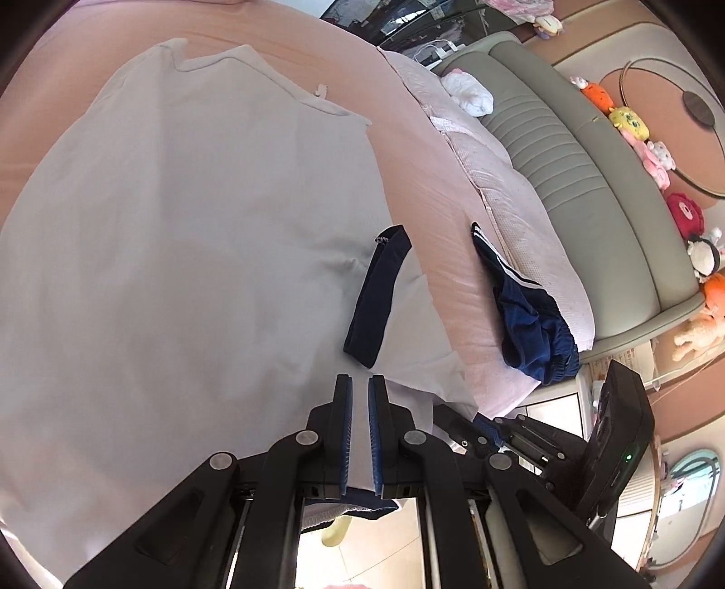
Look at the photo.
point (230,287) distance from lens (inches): 5.7
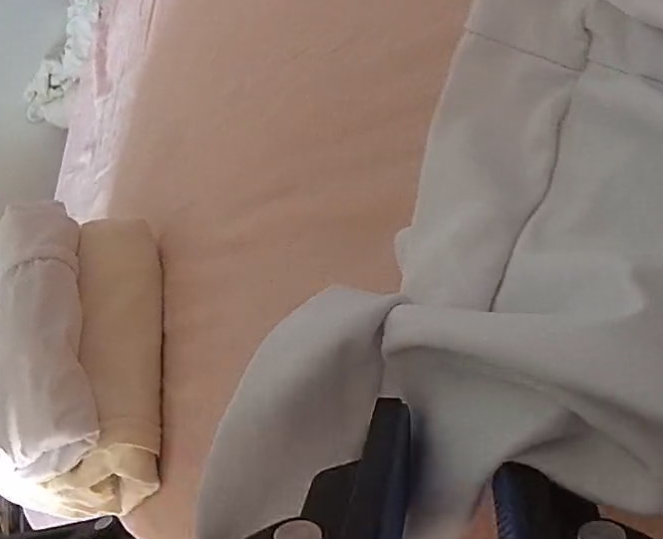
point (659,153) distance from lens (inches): 4.1
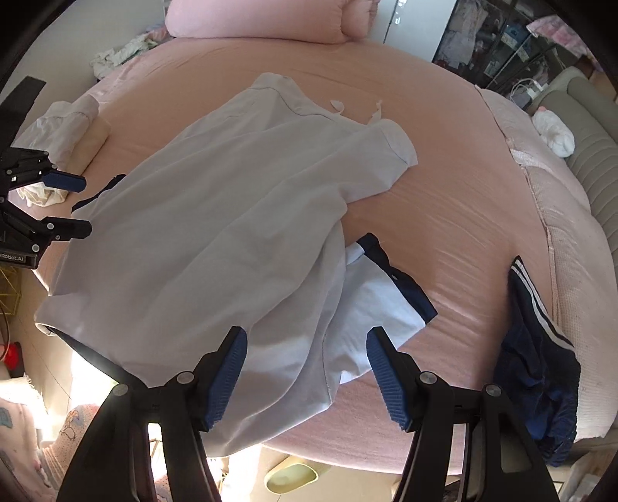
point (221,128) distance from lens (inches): 10.4
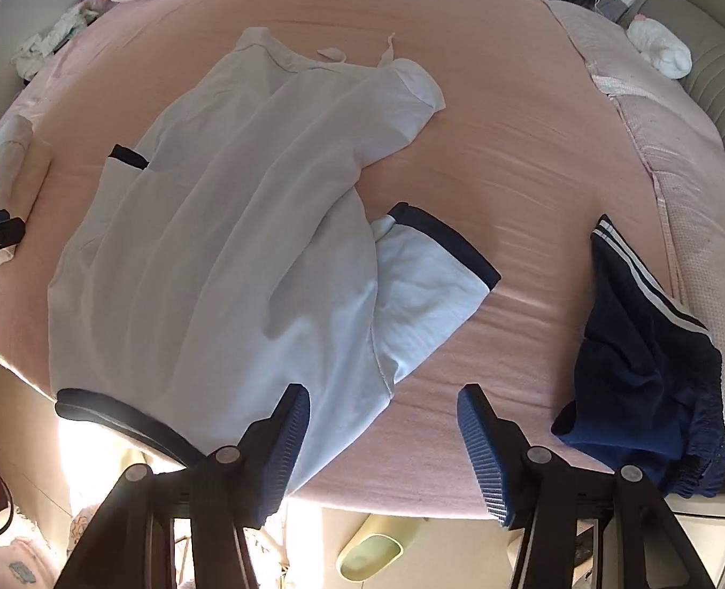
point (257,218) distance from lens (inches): 8.3
